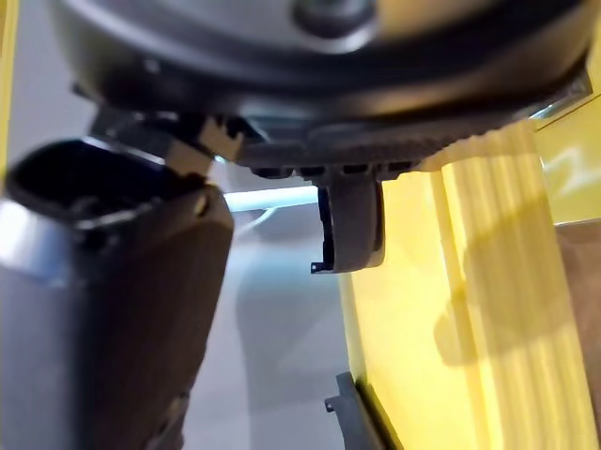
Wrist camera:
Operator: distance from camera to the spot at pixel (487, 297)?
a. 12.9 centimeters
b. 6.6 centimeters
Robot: a
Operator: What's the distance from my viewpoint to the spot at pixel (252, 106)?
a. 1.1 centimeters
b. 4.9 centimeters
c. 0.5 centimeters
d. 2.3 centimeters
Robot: b
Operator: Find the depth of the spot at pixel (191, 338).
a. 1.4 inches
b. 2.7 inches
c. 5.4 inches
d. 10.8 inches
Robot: b
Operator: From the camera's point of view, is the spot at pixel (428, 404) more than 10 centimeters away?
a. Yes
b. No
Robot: a
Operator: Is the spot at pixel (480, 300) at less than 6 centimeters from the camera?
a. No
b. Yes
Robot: a
